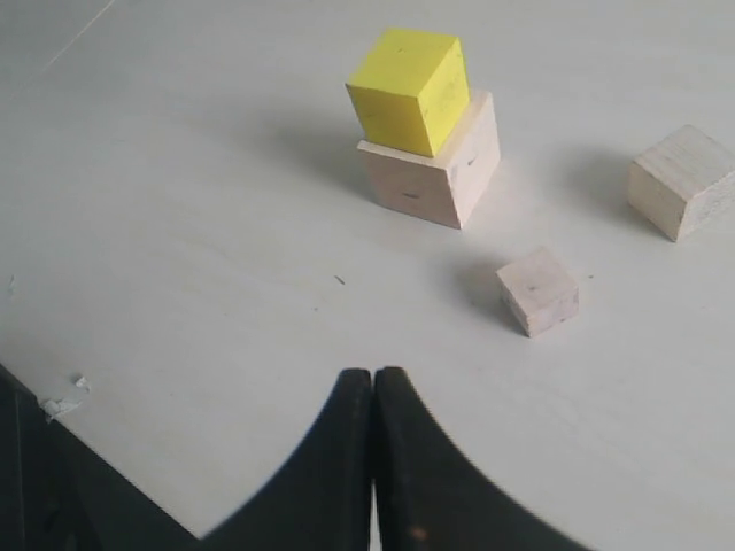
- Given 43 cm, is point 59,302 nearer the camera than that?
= no
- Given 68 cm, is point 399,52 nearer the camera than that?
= yes
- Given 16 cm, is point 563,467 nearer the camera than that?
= no
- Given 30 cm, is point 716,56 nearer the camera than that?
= no
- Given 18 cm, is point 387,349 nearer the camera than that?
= no
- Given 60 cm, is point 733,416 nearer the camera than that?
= yes
